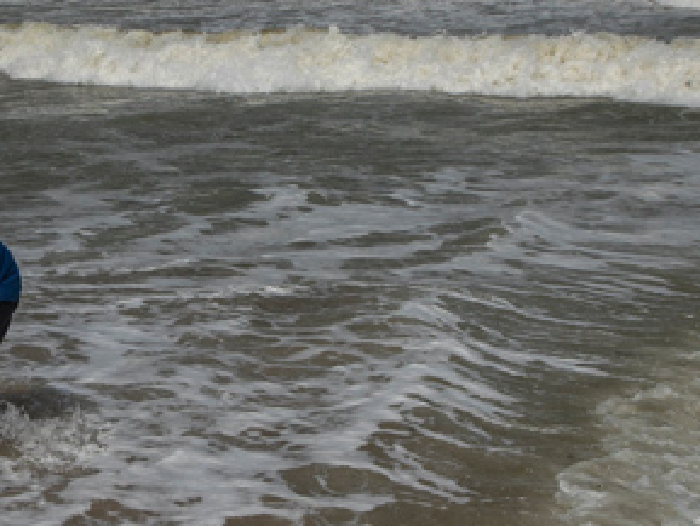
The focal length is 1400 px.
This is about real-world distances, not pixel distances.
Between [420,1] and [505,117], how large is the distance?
1649 centimetres

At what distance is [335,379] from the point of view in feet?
21.9

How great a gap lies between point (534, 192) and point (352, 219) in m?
2.10

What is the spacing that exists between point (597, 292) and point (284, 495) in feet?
12.5

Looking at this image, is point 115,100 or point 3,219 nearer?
point 3,219

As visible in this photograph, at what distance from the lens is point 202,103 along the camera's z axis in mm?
18941

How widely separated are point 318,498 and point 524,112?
13.4 meters

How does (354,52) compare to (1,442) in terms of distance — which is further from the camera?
(354,52)

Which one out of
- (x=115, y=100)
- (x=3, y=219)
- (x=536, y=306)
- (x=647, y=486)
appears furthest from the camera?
(x=115, y=100)

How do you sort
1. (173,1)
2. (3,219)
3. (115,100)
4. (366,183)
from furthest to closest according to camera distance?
(173,1)
(115,100)
(366,183)
(3,219)

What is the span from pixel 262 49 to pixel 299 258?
13140mm

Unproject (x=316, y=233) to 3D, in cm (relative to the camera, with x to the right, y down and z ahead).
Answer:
(-25, -21, 1008)

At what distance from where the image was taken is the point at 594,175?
1317cm

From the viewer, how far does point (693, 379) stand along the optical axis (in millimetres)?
6842

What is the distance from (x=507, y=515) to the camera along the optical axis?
5.16 m

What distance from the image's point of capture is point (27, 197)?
11.2m

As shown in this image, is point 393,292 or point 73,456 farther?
point 393,292

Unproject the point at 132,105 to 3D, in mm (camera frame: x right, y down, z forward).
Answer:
(-2871, -2082, 18345)

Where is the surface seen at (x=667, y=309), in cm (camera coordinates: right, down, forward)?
(172, 24, 825)

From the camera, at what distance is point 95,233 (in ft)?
32.5

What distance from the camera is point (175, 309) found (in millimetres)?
7910

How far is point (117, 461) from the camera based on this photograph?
18.2ft

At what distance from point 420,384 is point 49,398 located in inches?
66.1
